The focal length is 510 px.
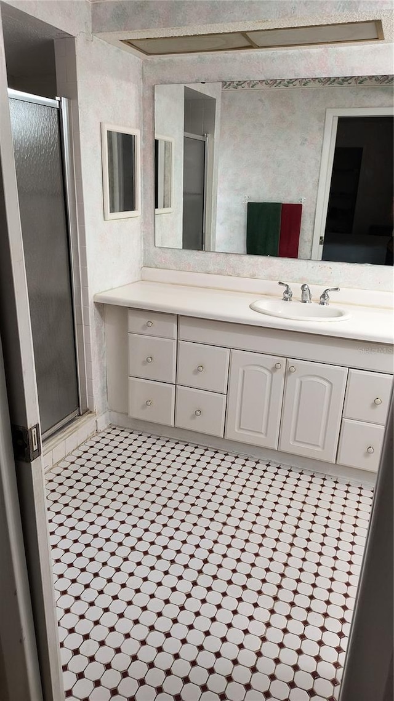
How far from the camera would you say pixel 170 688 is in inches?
62.6

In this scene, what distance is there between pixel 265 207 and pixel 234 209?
0.59 feet

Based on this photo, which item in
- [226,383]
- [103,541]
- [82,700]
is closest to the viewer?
[82,700]

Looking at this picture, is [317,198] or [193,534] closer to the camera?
[193,534]

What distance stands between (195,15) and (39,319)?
1.54 metres

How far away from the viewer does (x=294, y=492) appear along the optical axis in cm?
258

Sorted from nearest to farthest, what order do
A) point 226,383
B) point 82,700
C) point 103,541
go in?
1. point 82,700
2. point 103,541
3. point 226,383

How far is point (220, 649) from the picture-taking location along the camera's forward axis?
1722 mm

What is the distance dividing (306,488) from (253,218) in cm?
151

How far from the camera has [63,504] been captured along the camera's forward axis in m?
2.42

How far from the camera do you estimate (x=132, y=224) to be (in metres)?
3.12

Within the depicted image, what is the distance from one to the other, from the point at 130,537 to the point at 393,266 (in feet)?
6.17

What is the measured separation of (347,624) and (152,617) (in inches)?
27.4

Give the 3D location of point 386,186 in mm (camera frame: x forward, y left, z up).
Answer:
(2617, -964, 837)

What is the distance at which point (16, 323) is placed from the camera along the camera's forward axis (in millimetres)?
972

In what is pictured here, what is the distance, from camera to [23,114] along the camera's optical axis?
2.27 m

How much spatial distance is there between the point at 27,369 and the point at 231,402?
6.06 ft

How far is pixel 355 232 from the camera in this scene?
108 inches

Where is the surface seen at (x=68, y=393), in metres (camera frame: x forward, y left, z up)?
(2.89, 0.72, -0.24)

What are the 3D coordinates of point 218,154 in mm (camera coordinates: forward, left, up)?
(2918, -121, 1111)

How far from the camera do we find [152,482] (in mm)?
2615

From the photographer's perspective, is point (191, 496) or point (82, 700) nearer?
point (82, 700)
